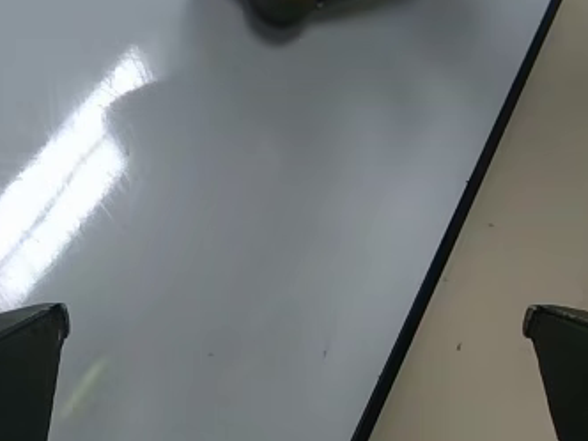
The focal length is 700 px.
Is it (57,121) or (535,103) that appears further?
(535,103)

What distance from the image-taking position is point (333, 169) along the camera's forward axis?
211mm

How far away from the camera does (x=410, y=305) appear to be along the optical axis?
8.14 inches

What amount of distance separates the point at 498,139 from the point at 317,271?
94mm

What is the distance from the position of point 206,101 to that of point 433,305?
3.54 inches

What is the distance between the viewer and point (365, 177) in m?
0.21

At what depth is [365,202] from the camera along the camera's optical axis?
0.696 ft

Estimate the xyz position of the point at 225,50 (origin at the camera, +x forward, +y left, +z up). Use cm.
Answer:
(20.9, 2.0, 5.0)

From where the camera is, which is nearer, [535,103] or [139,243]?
[139,243]

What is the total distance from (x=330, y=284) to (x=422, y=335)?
0.109ft

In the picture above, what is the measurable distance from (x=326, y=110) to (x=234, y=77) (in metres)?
0.03

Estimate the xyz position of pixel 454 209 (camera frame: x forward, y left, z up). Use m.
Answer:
(0.229, -0.051, 0.003)

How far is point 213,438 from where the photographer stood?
164 millimetres

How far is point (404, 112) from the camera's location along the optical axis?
0.763ft

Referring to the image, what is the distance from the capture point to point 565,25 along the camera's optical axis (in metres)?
0.28

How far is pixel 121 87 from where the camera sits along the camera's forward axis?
0.19 metres

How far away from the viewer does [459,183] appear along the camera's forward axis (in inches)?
9.20

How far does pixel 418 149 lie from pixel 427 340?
6.3 centimetres

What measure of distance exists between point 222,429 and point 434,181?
10.8cm

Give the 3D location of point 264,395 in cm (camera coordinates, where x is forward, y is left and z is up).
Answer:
(17.4, 0.7, -4.4)

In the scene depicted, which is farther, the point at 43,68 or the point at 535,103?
the point at 535,103
